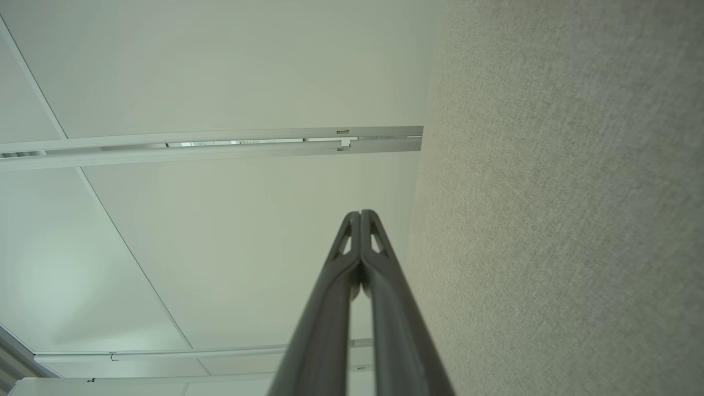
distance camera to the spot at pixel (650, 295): 0.113 m
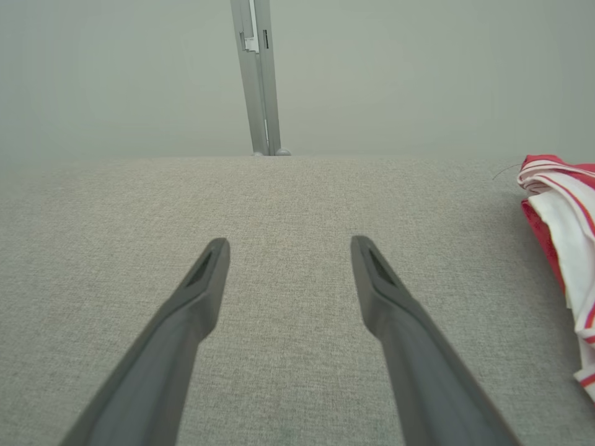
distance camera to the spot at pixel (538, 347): 0.190 m
